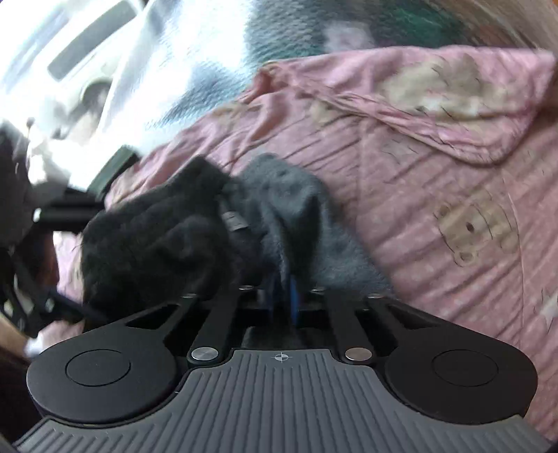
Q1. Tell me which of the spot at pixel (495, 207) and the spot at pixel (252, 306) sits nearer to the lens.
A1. Looking at the spot at pixel (495, 207) and the spot at pixel (252, 306), the camera sits closer to the spot at pixel (252, 306).

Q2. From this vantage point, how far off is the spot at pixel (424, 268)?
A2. Relative to the camera, the spot at pixel (424, 268) sits at a depth of 17 centimetres.

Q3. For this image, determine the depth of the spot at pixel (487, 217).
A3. The range from the camera to the spot at pixel (487, 217) is 17 centimetres.

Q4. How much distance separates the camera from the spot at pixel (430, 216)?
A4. The distance between the lens and the spot at pixel (430, 216) is 19 centimetres.

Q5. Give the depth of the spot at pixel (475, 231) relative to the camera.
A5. The distance from the camera to the spot at pixel (475, 231) is 17 centimetres.

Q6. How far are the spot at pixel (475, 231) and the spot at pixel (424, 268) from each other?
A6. A string stretched from the spot at pixel (475, 231) to the spot at pixel (424, 268) would measure 6 centimetres.

